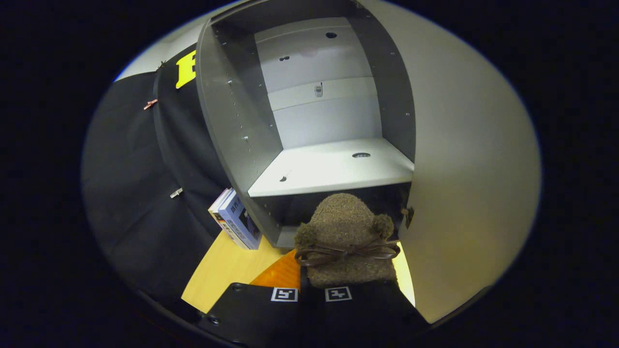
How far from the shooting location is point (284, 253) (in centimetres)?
49.0

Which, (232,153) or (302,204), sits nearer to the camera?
(232,153)

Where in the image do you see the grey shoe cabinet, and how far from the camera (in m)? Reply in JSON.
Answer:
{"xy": [232, 125], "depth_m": 0.272}

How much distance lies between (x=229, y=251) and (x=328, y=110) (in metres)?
0.703

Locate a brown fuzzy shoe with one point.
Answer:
(346, 231)

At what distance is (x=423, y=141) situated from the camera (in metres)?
0.191

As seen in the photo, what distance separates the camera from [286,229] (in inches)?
17.68

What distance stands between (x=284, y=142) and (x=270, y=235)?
1.134 ft

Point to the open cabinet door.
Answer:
(464, 168)

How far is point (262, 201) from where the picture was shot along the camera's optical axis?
0.368 metres

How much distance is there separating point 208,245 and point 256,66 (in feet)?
3.727

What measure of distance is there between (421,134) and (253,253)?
2.089ft

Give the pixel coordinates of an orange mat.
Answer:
(283, 273)

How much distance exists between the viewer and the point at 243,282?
382mm

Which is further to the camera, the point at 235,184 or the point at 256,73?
the point at 256,73

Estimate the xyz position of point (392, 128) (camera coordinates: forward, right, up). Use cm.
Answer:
(35.4, 20.4, 15.3)

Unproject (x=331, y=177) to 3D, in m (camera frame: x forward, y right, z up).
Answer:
(0.301, 0.035, 0.007)

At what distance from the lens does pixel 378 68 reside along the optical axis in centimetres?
27.9

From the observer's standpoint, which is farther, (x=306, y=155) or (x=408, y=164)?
(x=306, y=155)

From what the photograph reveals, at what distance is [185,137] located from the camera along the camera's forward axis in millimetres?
590

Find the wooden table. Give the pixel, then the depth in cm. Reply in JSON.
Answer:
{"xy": [227, 271], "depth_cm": 42.8}

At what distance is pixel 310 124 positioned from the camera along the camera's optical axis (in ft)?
1.568

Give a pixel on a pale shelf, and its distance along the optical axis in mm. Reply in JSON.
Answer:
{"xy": [328, 168], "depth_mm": 332}
